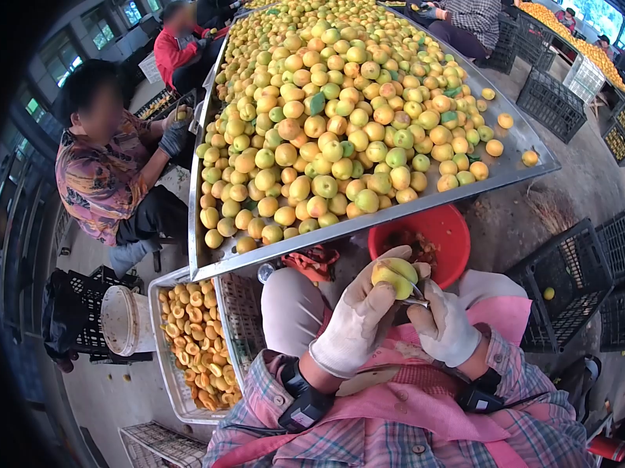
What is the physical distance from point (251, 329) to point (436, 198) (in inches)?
28.54

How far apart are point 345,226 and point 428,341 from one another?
282mm

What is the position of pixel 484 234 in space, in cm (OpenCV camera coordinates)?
(69.7, 0.2, 80.1)

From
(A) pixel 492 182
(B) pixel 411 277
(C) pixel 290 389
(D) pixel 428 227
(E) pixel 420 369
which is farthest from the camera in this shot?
(D) pixel 428 227

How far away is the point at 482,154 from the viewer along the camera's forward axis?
51.0 cm

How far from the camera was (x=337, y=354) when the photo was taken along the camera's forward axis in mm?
230

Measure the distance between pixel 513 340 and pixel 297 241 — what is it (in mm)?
471

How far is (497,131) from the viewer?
526 mm

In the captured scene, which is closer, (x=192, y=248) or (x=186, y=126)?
(x=192, y=248)

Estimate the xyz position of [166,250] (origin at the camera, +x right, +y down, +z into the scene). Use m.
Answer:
(-0.788, 0.081, 1.108)

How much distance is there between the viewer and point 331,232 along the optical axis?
46.5 cm

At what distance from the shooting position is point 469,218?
835 millimetres

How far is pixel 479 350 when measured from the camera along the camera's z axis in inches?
8.52

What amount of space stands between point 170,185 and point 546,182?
2166mm

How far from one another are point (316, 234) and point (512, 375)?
0.416 m

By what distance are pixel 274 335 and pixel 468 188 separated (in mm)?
520

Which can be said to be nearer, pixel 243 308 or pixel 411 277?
pixel 411 277

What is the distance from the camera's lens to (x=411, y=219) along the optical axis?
2.623 ft

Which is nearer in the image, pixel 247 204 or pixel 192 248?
pixel 192 248

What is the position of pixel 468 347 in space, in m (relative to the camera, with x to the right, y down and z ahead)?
(0.176, 0.135, 0.213)

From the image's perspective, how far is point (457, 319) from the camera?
0.214 meters

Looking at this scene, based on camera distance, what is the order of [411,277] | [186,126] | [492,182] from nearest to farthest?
[411,277]
[492,182]
[186,126]

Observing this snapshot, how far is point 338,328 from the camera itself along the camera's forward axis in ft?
0.765
